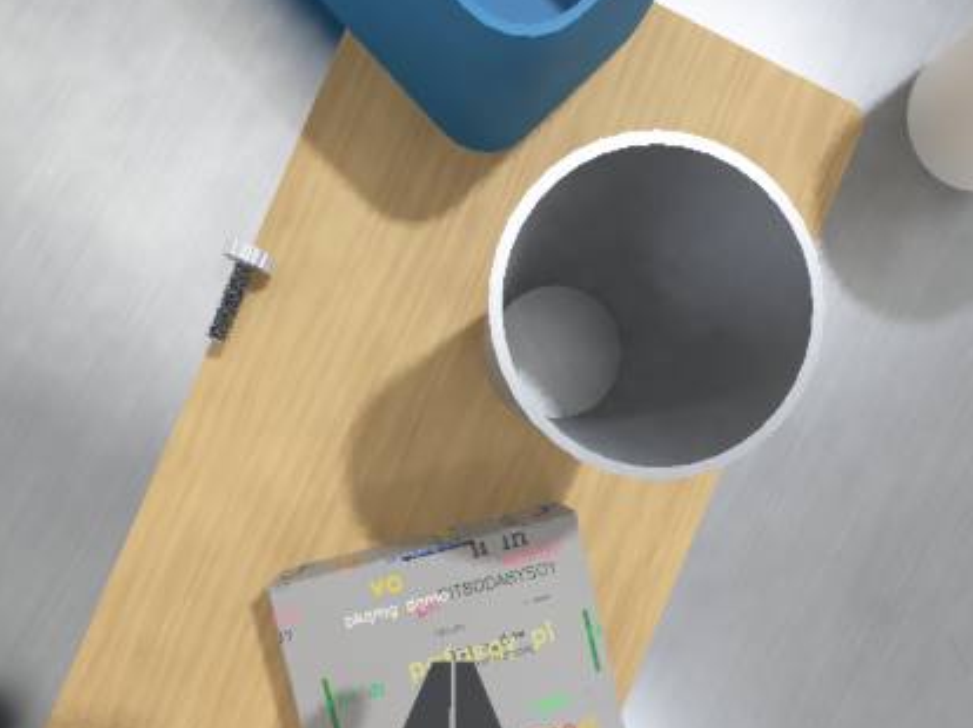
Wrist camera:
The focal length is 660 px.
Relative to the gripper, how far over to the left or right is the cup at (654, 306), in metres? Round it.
Right 0.07 m
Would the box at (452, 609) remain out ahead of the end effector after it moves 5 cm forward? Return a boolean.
True
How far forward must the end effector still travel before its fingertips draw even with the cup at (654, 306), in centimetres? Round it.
Approximately 9 cm
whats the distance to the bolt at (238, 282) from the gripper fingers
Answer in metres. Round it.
Approximately 0.16 m
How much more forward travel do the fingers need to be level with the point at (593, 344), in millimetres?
Approximately 123 mm
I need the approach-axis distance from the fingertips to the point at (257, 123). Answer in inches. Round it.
Approximately 5 in
